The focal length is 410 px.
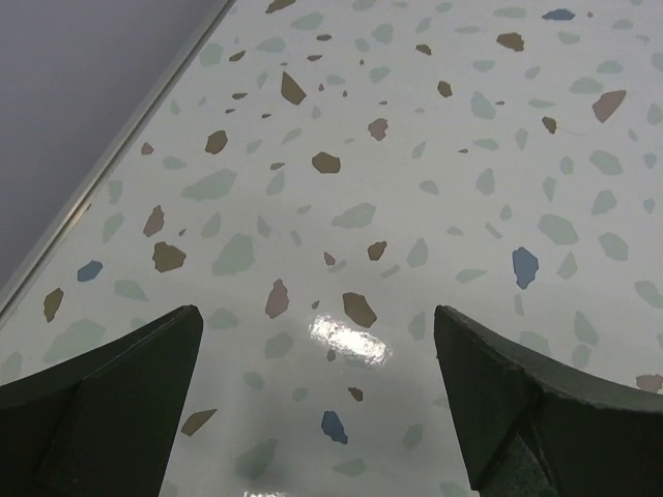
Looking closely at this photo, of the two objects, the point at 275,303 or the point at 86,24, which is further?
the point at 86,24

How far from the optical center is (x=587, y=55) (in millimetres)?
246

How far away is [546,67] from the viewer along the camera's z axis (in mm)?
247

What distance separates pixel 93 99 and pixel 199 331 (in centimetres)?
23.2

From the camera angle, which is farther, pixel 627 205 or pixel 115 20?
pixel 115 20

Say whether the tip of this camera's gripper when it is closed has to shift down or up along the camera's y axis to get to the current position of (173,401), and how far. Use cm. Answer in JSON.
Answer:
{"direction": "down", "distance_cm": 2.2}

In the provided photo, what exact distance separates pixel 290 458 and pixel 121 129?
24.8 centimetres

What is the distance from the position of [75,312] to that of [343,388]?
6.16 inches

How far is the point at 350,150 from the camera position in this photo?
9.50 inches

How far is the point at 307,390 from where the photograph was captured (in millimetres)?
188

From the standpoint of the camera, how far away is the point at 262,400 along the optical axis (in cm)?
18.9

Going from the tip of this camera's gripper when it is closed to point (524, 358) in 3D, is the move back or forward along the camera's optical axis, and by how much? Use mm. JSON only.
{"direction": "back", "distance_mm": 54}

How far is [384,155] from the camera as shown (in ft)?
0.775

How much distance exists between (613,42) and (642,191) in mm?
108

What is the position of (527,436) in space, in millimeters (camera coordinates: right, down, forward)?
(38, 37, 80)

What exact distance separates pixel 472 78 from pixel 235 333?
0.208 m

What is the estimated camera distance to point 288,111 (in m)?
0.261

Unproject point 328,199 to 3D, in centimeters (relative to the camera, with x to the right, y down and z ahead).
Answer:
(-0.5, -3.0, 22.9)

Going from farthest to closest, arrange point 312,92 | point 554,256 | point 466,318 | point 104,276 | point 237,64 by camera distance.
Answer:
point 237,64 → point 312,92 → point 104,276 → point 554,256 → point 466,318

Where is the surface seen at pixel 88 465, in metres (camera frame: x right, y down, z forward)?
(-0.051, 0.044, 0.082)

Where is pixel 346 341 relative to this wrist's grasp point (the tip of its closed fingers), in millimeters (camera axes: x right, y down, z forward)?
(12, 19, 47)

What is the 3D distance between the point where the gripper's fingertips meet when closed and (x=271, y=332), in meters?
0.062

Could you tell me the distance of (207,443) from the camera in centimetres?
18.5

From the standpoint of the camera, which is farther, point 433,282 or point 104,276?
point 104,276

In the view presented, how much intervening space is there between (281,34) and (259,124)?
0.084 m

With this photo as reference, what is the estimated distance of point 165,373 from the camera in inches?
4.64

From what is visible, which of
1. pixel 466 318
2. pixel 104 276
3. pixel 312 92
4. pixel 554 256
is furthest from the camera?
pixel 312 92
